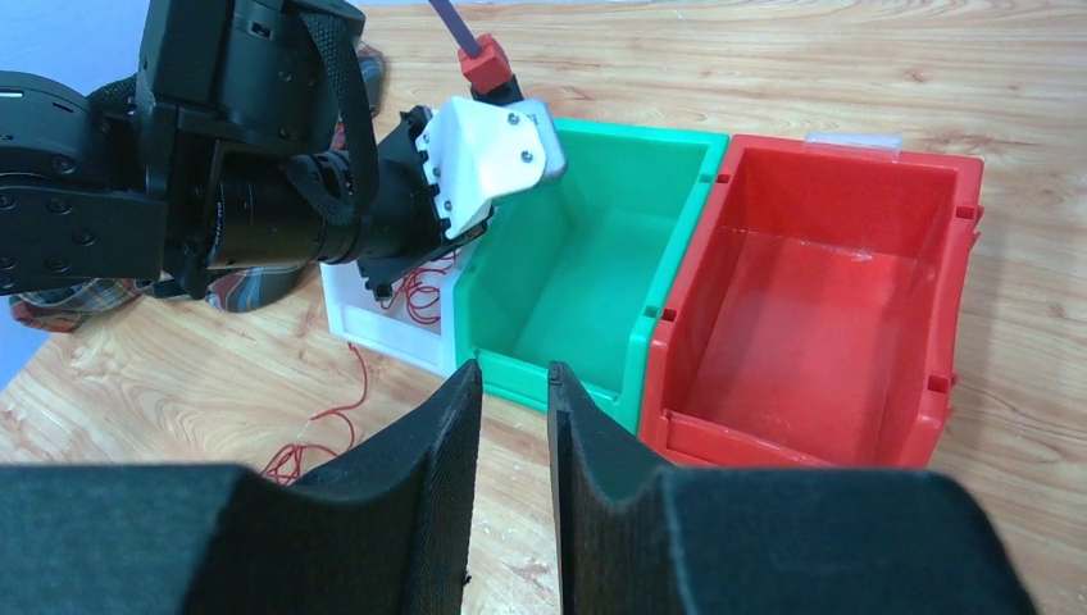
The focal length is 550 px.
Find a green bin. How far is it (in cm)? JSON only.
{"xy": [560, 294], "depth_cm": 39.2}
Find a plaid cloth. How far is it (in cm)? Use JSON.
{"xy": [50, 310], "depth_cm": 51.9}
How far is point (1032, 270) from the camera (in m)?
0.302
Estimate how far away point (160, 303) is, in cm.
54.6
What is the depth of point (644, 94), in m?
0.473
